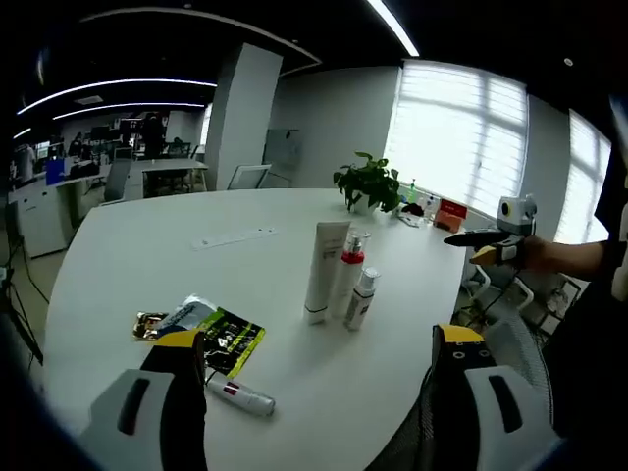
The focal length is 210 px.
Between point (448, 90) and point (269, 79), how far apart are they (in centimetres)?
249.7

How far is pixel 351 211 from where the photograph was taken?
1134 millimetres

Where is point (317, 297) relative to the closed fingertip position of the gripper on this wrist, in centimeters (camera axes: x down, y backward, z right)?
(5.1, -20.1, 0.0)

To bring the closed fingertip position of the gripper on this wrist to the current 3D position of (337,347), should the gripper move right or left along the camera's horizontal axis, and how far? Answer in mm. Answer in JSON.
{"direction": "right", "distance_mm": 33}

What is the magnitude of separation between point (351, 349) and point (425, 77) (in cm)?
303.3

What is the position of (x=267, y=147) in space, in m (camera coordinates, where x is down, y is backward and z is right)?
(-1.677, -3.666, -0.989)

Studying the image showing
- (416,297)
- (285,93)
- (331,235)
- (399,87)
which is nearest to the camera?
(331,235)

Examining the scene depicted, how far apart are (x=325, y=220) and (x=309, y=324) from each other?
608 mm

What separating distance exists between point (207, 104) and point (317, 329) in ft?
22.246

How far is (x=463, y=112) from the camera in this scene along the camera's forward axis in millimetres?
1688

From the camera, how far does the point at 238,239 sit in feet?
1.919

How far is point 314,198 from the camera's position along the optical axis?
1281mm

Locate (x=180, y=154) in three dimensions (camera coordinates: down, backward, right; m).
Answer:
(-1.477, -2.986, -2.552)

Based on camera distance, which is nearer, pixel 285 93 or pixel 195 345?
pixel 195 345

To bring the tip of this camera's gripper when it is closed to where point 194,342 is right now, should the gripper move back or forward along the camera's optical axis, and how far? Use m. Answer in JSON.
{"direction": "back", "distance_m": 0.047}

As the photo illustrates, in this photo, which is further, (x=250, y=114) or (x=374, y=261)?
(x=250, y=114)

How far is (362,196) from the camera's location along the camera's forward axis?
41.94 inches

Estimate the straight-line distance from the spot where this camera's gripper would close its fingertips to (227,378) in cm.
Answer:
17.7

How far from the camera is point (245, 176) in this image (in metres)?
1.258

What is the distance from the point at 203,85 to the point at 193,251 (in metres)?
5.756

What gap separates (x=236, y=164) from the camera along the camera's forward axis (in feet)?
8.870

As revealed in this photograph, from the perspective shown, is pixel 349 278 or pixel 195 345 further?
pixel 349 278

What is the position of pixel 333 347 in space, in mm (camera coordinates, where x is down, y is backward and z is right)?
(185, -303, 23)

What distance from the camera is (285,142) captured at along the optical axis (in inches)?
132.88

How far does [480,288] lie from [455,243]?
121.2cm

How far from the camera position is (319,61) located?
256.5 centimetres

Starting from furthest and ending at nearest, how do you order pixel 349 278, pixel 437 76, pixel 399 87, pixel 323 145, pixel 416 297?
pixel 323 145
pixel 399 87
pixel 437 76
pixel 416 297
pixel 349 278
